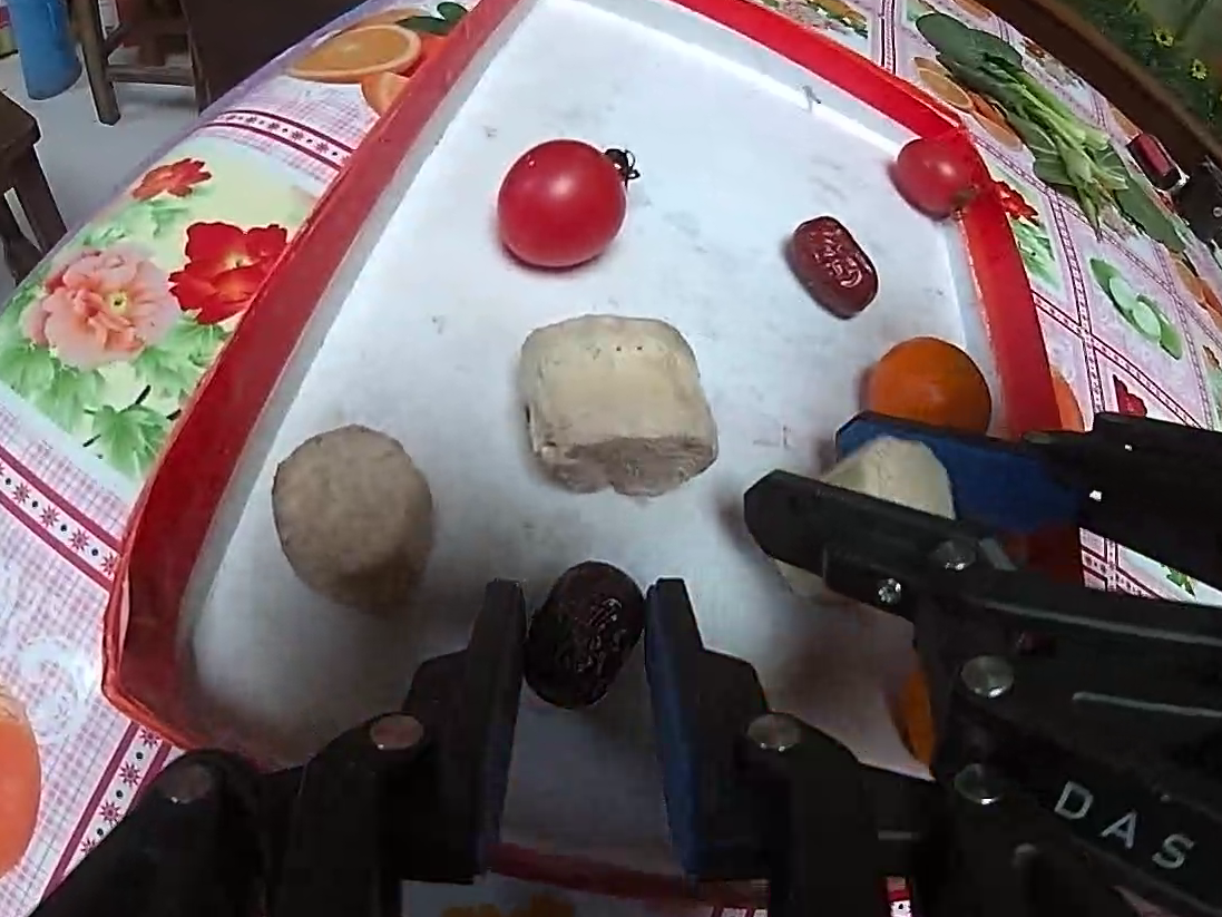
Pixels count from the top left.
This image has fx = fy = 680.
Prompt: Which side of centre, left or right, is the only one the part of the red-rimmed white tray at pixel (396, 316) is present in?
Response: Left

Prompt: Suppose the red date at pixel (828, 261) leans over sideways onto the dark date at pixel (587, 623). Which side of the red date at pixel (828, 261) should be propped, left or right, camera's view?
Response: Left

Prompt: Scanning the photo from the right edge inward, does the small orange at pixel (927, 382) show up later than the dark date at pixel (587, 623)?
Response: No

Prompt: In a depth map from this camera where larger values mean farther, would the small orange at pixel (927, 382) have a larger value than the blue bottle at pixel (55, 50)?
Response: No

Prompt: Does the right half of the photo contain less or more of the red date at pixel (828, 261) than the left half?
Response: More

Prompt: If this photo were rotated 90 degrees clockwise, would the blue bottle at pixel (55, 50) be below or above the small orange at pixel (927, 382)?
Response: Above

